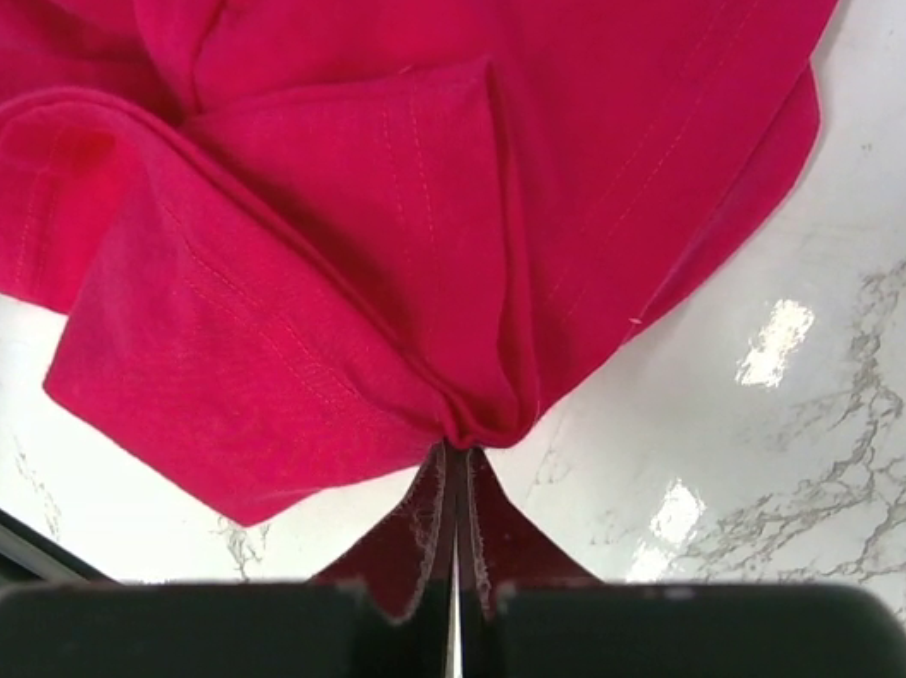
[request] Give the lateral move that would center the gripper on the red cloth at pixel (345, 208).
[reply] left 23 millimetres
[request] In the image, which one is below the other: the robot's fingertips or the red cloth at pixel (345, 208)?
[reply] the robot's fingertips
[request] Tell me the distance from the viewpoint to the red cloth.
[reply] 141 millimetres
